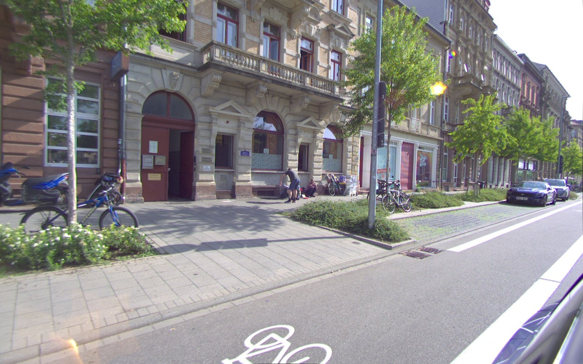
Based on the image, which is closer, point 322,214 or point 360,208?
point 322,214

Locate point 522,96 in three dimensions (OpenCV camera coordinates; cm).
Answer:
(3168, -1061, 4071)

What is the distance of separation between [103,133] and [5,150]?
7.78 feet

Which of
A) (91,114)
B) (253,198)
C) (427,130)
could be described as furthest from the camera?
(427,130)

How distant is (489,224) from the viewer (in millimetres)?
10118

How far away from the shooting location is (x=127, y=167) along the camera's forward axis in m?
10.0

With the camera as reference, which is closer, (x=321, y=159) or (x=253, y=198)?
(x=253, y=198)

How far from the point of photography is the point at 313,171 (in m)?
15.7

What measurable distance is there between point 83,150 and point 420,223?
10.9 metres

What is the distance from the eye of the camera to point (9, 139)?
26.7ft

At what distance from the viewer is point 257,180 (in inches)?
541

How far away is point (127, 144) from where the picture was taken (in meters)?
10.00

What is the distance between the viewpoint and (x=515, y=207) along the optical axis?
50.7 ft

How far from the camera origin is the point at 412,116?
21907mm

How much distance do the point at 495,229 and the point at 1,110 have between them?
47.7ft

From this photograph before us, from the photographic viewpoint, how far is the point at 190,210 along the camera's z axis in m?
9.24

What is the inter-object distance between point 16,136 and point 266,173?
28.5 ft

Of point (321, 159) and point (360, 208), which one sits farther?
point (321, 159)

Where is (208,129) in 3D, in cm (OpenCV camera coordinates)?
(-310, -185, 1186)

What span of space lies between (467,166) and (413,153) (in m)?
11.1

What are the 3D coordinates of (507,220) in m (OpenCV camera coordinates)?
(8.19, 1.50, 11.22)

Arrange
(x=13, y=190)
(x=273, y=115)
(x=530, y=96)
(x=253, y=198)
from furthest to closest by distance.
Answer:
(x=530, y=96) → (x=273, y=115) → (x=253, y=198) → (x=13, y=190)

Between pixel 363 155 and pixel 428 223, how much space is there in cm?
1037
